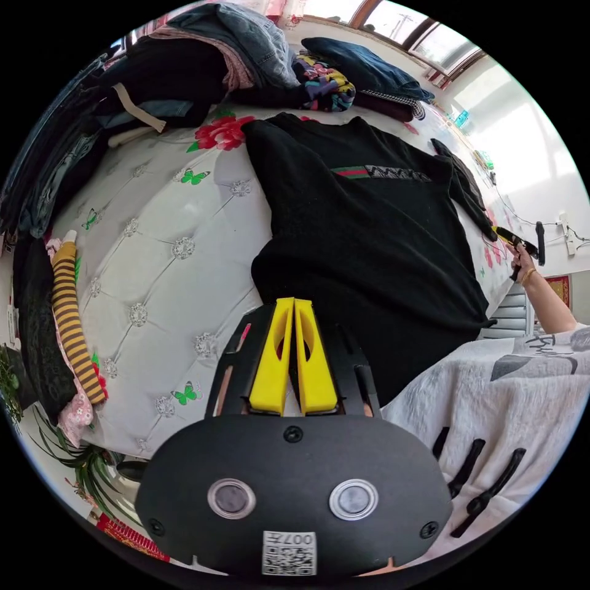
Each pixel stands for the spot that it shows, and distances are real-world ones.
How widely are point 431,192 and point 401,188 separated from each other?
0.106m

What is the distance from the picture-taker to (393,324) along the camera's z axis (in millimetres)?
239

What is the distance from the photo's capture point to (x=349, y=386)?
0.066m

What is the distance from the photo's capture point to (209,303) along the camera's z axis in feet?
0.692

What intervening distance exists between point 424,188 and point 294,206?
1.125 ft

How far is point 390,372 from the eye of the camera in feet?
0.796

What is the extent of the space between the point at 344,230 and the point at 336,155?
0.178 metres

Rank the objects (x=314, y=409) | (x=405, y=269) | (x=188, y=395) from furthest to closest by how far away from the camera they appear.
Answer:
(x=405, y=269)
(x=188, y=395)
(x=314, y=409)

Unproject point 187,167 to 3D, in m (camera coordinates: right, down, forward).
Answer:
(-0.195, -0.235, 0.216)

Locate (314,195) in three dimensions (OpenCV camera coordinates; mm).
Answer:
(25, -149, 221)

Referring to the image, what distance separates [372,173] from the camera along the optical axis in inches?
10.61

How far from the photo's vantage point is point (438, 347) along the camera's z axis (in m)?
0.266

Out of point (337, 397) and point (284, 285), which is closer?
point (337, 397)

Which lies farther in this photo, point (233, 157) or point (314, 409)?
point (233, 157)

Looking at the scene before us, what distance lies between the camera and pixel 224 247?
0.220 metres

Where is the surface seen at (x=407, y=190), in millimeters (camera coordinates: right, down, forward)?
(235, -231, 280)

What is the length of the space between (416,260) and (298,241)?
0.206 meters

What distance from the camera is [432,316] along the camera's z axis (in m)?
0.253

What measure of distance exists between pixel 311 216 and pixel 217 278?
150 millimetres

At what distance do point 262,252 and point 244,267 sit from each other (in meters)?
0.036

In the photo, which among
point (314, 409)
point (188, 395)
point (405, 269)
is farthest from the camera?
point (405, 269)

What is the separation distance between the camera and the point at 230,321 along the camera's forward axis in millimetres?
214
